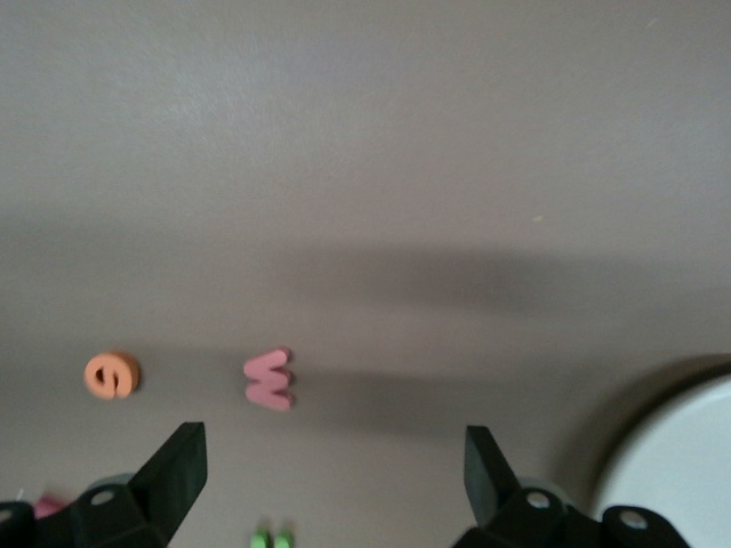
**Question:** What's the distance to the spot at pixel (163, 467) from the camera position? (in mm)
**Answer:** Around 118 mm

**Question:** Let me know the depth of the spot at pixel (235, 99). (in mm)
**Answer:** Around 220 mm

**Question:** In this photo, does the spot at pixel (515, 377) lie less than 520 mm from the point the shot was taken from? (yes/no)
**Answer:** Yes

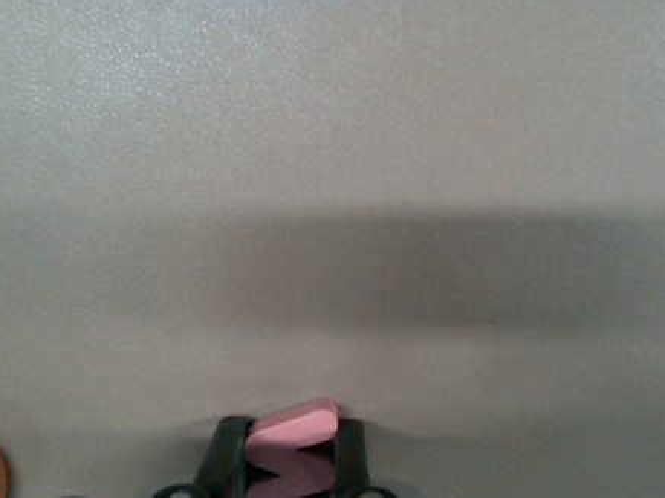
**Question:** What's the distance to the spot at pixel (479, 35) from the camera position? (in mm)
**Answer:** Around 141 mm

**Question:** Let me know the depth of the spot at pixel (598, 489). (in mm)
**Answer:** Around 159 mm

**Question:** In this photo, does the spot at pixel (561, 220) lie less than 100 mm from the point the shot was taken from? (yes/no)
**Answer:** No

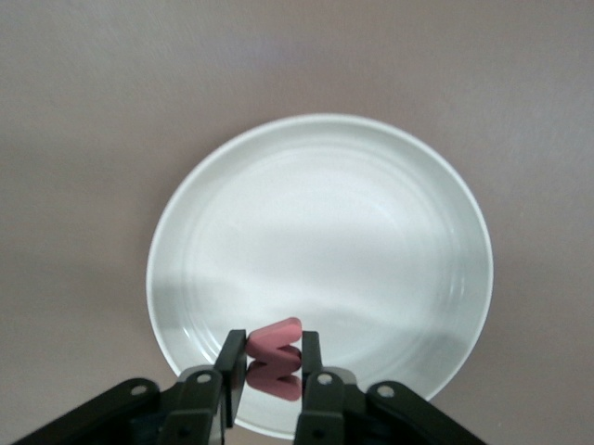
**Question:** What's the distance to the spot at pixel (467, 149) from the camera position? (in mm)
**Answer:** Around 215 mm

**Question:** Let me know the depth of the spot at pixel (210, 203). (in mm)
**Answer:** Around 204 mm

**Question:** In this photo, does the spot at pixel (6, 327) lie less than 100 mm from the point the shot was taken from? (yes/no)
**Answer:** No

